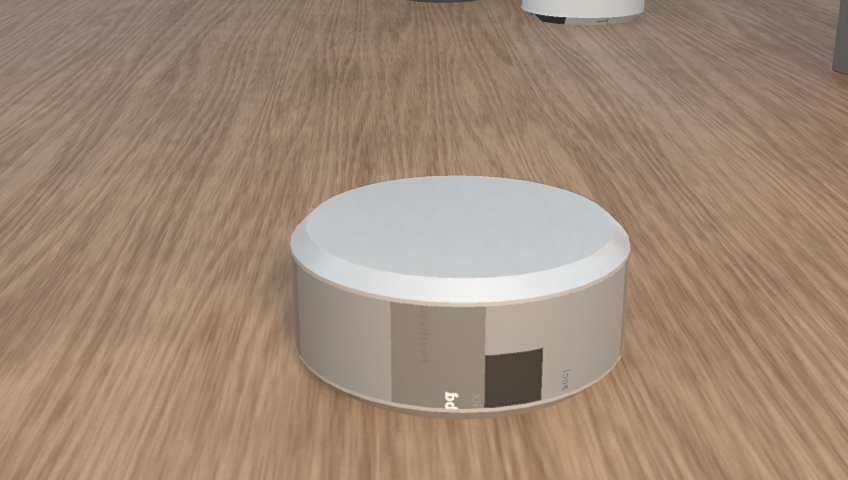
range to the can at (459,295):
0.242 m
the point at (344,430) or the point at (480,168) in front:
the point at (344,430)
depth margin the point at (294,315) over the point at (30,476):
0.045 m
